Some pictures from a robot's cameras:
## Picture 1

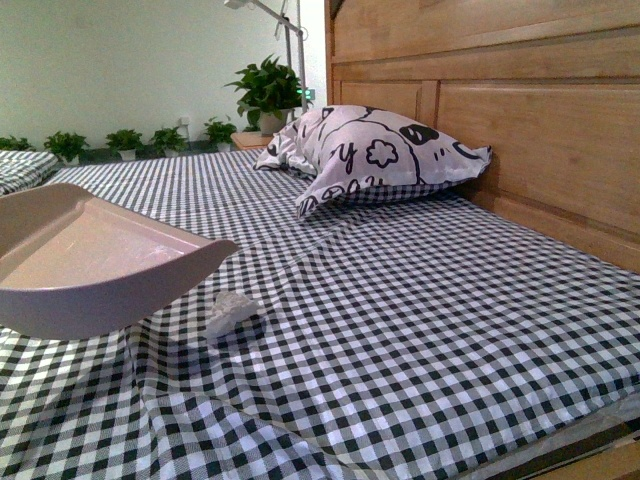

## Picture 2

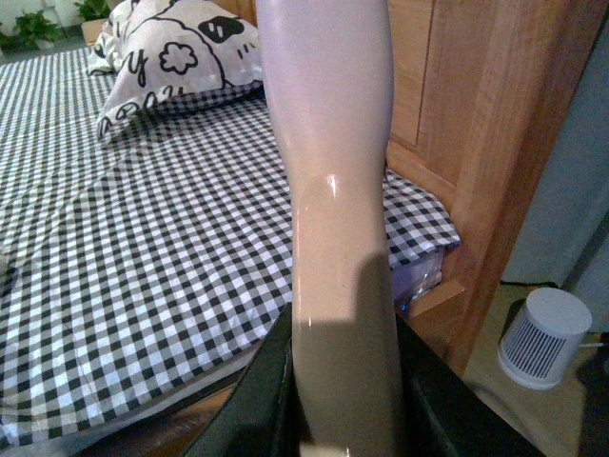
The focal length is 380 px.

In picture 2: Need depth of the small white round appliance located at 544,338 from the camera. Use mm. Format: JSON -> {"result_mm": 754}
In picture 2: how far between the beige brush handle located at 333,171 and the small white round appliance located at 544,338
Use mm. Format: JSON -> {"result_mm": 847}
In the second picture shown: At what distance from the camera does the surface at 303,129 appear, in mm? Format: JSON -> {"result_mm": 96}
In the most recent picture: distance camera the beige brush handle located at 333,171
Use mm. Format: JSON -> {"result_mm": 91}
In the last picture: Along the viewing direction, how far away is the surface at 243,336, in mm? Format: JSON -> {"result_mm": 382}
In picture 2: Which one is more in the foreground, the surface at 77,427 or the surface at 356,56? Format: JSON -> {"result": "surface at 356,56"}
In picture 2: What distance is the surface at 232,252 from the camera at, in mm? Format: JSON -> {"result_mm": 448}
